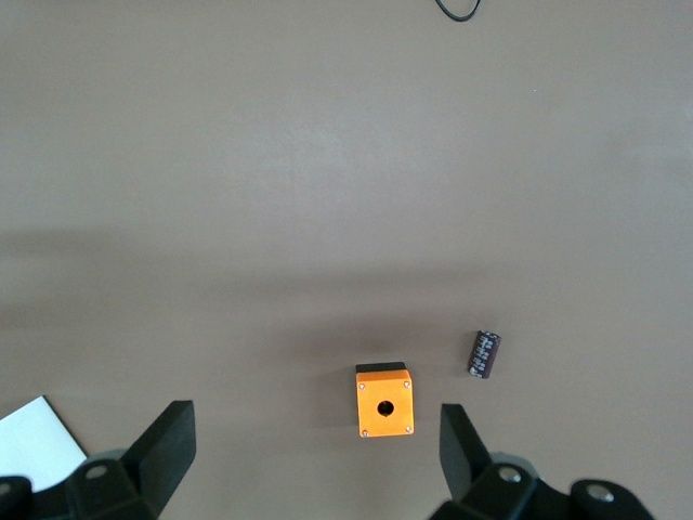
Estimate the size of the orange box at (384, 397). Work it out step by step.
Actual size ≈ 9.6 cm
Opposite edges: (383, 363), (387, 435)
Size in the image = √((387 − 383)² + (435 − 363)²) = 72 px
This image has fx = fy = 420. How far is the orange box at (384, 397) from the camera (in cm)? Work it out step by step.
Depth = focal length × actual size / size in the image = 420 × 9.6 / 72 = 56.0 cm
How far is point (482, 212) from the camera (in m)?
0.582
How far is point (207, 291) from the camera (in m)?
0.589
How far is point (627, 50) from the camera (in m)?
0.556
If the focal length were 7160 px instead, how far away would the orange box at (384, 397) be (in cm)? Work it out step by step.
Depth = focal length × actual size / size in the image = 7160 × 9.6 / 72 = 954.7 cm
